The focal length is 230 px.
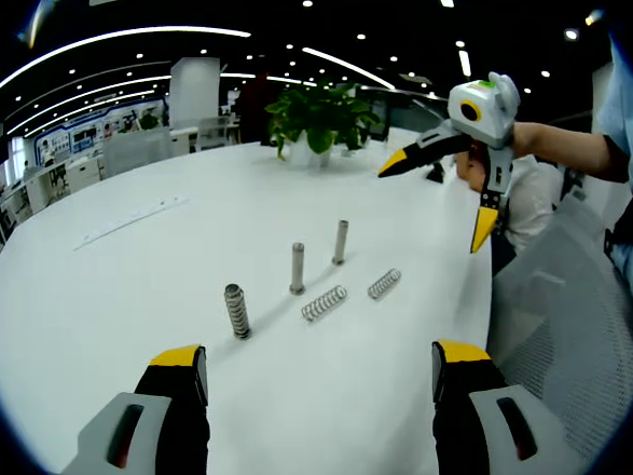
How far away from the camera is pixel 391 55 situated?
3789 millimetres

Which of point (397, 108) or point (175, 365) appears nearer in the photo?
point (175, 365)

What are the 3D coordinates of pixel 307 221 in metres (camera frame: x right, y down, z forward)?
(-0.015, -0.027, 0.398)

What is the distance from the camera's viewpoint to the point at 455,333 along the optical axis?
8.00 inches

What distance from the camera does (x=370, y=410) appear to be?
0.138m

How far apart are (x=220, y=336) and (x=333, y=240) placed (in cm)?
22.0

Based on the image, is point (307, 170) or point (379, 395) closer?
point (379, 395)

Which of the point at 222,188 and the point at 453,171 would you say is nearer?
the point at 222,188

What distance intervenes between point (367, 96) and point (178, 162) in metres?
5.836

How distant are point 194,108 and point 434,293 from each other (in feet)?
18.188

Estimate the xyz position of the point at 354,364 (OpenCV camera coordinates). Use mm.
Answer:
(33, 110, 176)

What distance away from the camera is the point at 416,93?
476.7 centimetres

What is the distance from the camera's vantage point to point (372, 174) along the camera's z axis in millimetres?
733

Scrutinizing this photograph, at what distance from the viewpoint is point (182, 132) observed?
2.156 m

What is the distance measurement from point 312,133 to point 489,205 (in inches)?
20.87

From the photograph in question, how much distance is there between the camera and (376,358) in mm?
181

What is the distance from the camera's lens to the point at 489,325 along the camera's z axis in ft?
0.682
